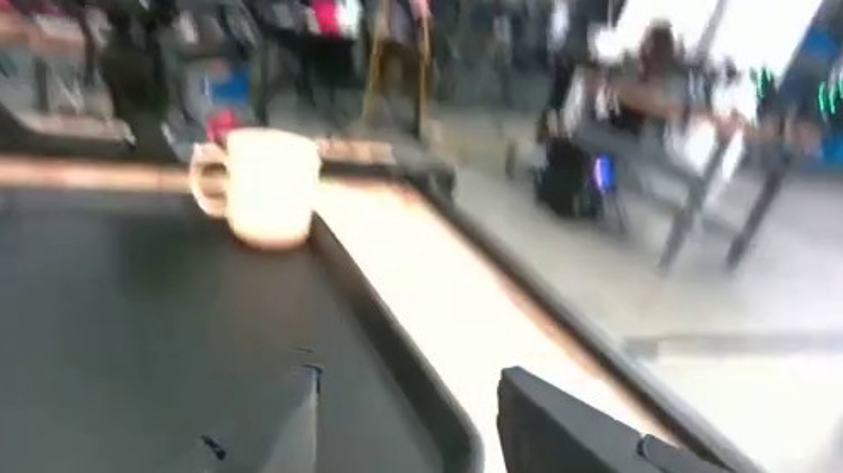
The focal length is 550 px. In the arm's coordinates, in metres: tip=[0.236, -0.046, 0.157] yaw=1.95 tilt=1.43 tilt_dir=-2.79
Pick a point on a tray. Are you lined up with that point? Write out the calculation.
Tray: pixel (70, 331)
Spot straight below the gripper: below the picture
Offset right in the picture ≈ -0.194 m
Offset up in the picture ≈ 0.239 m
Picture right, in the arm's axes = (cos(yaw), sin(yaw)) = (cos(1.95), sin(1.95)) = (-0.370, 0.929)
Picture up, in the arm's axes = (-sin(yaw), cos(yaw)) = (-0.929, -0.370)
Move = offset right · picture right + offset up · picture up = -0.194 · (-0.370, 0.929) + 0.239 · (-0.929, -0.370) = (-0.150, -0.269) m
Goal = tip + move = (0.236, -0.046) + (-0.150, -0.269) = (0.086, -0.315) m
Distance to move = √((-0.150)² + (-0.269)²) = 0.308 m
Lined up (within 0.02 m)? 0.308 ≥ 0.02, so no
